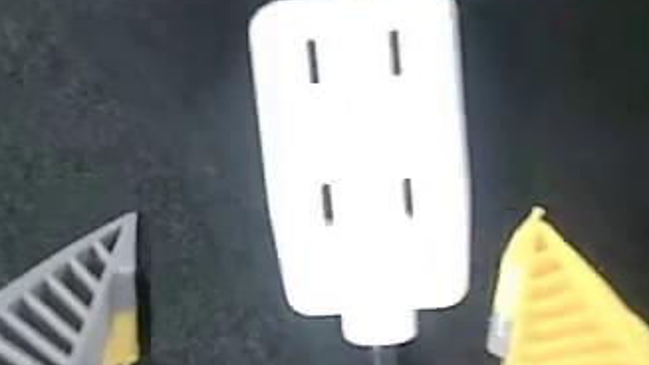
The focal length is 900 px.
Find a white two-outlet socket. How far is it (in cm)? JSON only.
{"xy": [358, 151], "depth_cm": 12.4}
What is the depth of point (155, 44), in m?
0.156
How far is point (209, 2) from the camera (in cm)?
15.3
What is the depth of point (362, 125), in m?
0.123
